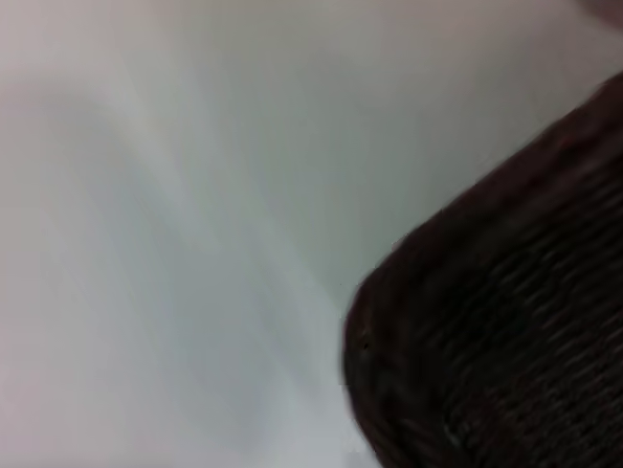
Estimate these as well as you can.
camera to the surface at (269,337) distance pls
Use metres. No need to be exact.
0.29 metres
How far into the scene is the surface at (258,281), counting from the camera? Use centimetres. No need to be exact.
28 centimetres
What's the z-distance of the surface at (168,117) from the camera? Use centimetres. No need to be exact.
27 centimetres
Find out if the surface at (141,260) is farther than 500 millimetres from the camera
nope
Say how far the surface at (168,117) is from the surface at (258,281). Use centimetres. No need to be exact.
8 centimetres
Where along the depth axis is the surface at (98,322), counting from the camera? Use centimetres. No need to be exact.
29 centimetres
